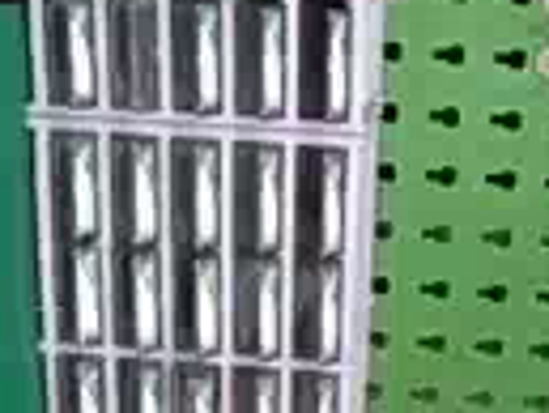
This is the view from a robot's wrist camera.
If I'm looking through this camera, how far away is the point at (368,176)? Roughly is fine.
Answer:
77 cm
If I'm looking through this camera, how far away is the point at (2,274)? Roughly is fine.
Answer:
69 cm
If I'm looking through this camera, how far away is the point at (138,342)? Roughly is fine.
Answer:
74 cm
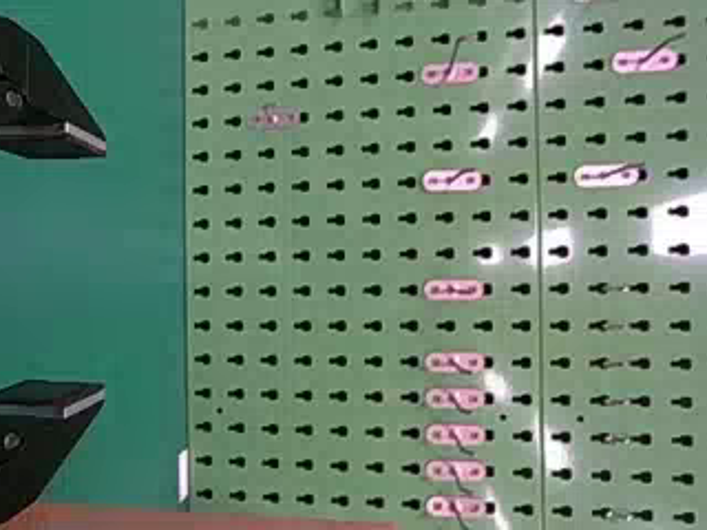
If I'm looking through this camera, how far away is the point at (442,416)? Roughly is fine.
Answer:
74 cm
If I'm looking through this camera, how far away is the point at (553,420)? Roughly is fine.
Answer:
74 cm
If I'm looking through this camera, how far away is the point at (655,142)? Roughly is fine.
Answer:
72 cm
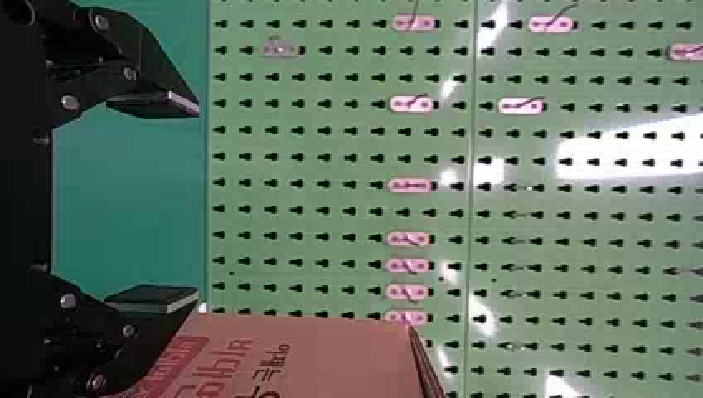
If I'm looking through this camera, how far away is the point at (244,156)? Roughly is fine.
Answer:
75 cm
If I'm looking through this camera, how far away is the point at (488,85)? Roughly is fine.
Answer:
71 cm
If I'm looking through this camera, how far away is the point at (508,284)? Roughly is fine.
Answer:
75 cm
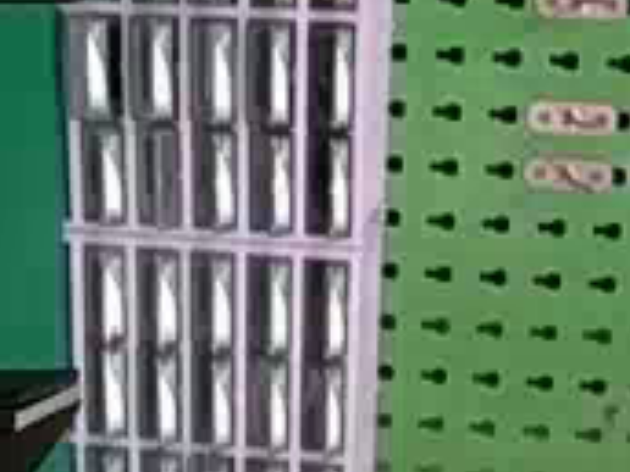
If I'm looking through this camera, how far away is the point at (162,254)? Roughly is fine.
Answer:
67 cm
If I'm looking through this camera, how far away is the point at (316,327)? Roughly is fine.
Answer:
66 cm
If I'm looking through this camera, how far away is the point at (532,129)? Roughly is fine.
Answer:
75 cm
